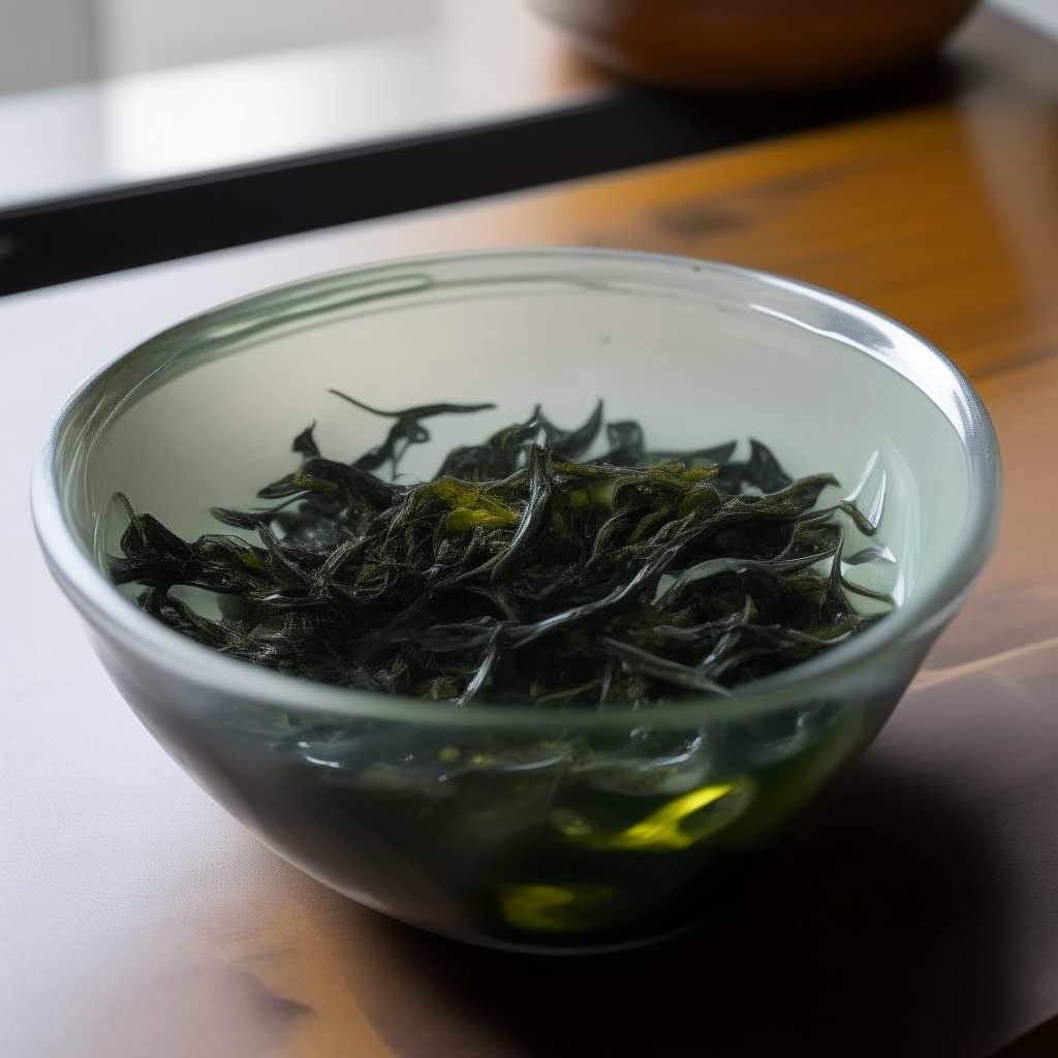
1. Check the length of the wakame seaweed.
10.7 centimeters
